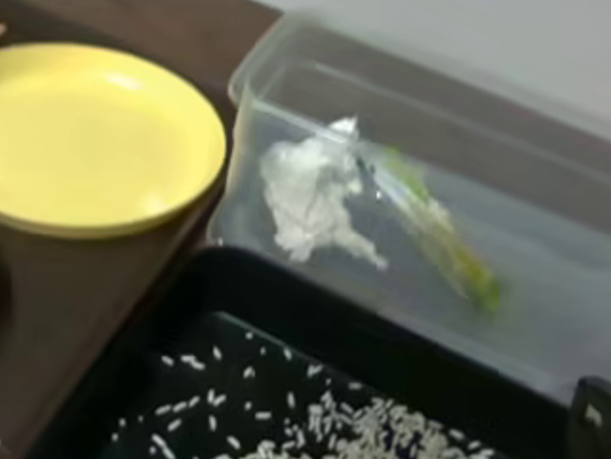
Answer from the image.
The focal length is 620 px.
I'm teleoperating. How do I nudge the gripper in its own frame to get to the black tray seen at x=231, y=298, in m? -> 0.011 m to the left; 0.102 m down; 0.198 m forward.
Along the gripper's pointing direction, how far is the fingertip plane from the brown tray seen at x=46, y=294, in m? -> Approx. 0.189 m.
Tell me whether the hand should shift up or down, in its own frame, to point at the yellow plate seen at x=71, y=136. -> Down.
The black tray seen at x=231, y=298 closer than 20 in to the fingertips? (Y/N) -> Y.
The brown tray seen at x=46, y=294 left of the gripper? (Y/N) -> Y.
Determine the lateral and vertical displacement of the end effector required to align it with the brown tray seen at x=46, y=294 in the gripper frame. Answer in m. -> 0.102 m to the left; 0.095 m down.
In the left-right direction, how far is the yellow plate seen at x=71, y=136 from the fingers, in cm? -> 11.7 cm to the left.
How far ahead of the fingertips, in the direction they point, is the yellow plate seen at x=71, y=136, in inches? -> Approx. 12.1 in.
